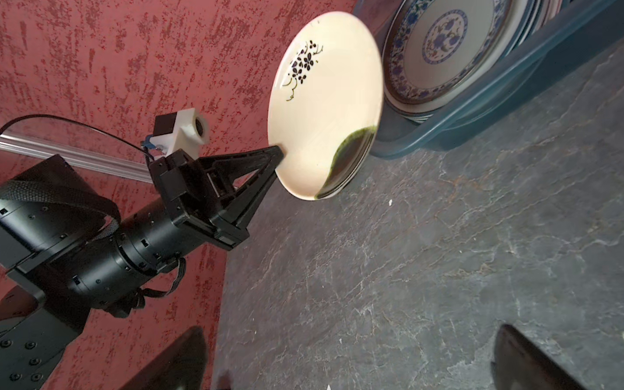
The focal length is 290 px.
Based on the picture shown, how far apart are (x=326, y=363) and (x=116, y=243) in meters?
0.291

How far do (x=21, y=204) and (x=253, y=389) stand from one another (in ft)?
1.603

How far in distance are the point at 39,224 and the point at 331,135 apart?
0.751ft

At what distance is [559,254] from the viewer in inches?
7.87

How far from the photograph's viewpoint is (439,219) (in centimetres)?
29.6

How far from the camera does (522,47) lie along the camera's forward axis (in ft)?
0.552

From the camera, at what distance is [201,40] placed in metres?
0.532

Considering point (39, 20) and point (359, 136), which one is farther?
point (39, 20)

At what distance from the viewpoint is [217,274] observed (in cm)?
93.3

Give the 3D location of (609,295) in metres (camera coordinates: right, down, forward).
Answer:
(0.194, 0.061, 0.173)

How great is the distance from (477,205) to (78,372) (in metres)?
0.870

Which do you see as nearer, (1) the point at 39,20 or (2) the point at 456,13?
(2) the point at 456,13

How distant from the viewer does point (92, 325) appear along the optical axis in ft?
2.487

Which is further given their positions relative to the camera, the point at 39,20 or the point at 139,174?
the point at 139,174

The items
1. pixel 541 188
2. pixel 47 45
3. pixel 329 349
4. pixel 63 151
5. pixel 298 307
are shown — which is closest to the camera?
pixel 541 188

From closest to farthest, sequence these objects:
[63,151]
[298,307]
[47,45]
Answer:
[298,307] < [47,45] < [63,151]

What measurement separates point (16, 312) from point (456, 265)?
0.361 meters

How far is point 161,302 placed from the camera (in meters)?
0.842

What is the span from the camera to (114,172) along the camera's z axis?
88.2 cm

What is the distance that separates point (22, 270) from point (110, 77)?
0.485 metres

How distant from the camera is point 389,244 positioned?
1.155 feet

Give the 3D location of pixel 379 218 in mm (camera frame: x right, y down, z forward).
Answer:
(89, 28, 376)

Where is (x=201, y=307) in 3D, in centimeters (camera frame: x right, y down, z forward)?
(-30.1, 29.0, 87.9)
